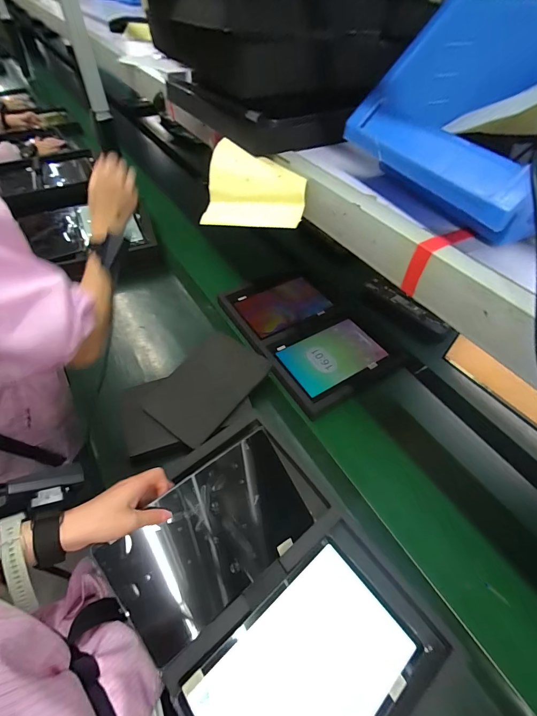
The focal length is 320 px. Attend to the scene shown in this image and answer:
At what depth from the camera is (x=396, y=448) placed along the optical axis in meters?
0.680

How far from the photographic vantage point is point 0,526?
31.9 centimetres

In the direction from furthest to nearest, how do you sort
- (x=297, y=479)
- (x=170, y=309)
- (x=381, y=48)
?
(x=170, y=309), (x=297, y=479), (x=381, y=48)

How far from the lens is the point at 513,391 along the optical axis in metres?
0.600

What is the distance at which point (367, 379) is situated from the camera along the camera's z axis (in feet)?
2.437

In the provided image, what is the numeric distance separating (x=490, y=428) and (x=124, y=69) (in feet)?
3.616

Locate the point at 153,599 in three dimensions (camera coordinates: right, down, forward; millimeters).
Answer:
(-138, 290, 390)

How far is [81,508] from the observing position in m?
0.353

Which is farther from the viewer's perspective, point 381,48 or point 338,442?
point 338,442

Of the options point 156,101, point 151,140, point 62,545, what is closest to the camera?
point 62,545

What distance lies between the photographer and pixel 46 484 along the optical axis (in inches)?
13.46

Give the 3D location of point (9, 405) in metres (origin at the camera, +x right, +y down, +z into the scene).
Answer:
(-0.453, 0.083, 0.569)

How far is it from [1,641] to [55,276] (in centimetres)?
37.4

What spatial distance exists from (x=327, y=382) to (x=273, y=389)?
12.8 centimetres

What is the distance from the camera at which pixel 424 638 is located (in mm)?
417

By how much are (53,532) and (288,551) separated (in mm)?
293

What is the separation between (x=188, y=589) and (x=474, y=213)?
0.497 m

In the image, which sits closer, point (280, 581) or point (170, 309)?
point (280, 581)

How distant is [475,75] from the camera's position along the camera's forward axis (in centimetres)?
33.6

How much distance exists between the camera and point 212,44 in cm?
34.7

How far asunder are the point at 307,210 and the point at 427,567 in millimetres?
585

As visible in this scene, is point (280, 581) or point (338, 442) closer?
point (280, 581)

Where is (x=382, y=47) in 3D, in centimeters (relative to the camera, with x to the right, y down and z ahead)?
(13.3, -36.3, 38.0)
